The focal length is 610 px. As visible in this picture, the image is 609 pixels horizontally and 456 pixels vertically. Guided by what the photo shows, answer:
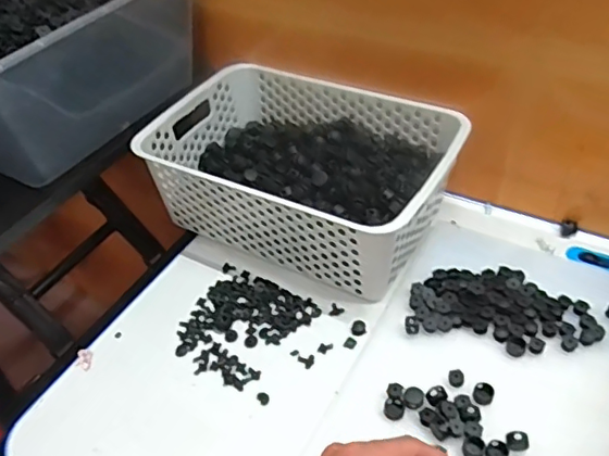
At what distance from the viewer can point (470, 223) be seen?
0.68 meters

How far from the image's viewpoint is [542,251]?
635mm

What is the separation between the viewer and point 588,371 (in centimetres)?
51.8

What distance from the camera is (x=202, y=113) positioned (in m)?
0.72

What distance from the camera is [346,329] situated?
0.58 metres

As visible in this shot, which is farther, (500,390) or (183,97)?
(183,97)

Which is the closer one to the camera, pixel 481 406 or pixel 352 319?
pixel 481 406

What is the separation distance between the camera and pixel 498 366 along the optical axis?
1.736ft

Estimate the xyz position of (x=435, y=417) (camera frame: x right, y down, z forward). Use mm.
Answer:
(105, 153, 490)

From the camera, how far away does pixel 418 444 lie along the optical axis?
409 millimetres

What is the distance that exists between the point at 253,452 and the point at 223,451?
0.03 meters

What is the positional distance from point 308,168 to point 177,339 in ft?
0.69

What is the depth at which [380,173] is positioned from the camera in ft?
1.94

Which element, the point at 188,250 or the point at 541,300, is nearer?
the point at 541,300

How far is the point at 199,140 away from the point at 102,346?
0.27m

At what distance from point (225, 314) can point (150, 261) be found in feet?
0.81

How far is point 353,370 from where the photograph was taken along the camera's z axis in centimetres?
54.4

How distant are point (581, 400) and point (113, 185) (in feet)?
1.77

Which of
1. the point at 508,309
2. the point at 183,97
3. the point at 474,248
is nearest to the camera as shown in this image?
the point at 508,309

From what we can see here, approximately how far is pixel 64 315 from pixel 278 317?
1.09 meters

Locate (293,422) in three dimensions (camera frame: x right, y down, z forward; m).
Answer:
(-0.010, 0.164, 0.511)

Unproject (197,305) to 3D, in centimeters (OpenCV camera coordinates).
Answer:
(-10.8, 7.9, 61.5)

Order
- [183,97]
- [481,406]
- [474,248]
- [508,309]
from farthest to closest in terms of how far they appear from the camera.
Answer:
[183,97]
[474,248]
[508,309]
[481,406]
